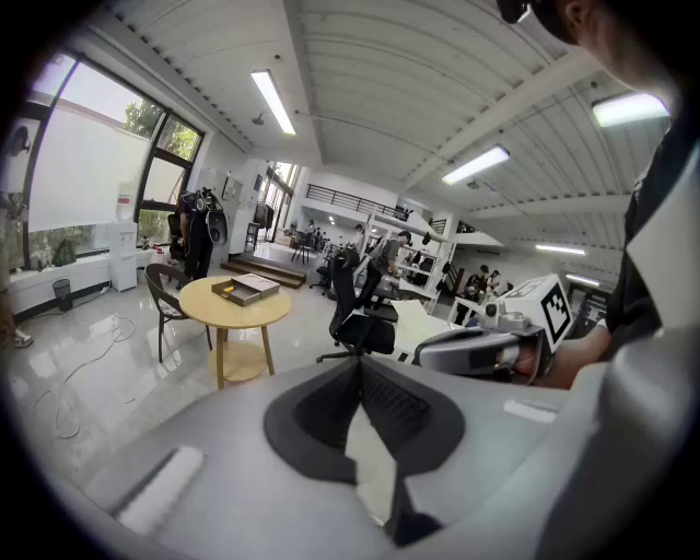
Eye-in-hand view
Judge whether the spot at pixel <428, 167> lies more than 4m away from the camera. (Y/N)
N
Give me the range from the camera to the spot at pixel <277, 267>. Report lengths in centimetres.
Roughly 346.5cm from the viewpoint.
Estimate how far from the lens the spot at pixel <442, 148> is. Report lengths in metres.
The camera is 1.793m from the spot at pixel <442, 148>.
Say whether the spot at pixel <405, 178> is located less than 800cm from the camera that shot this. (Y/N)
Y
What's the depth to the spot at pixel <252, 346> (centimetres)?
Estimated at 100.5cm.
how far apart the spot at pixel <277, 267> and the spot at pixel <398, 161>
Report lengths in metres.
Somewhere around 3.266m.
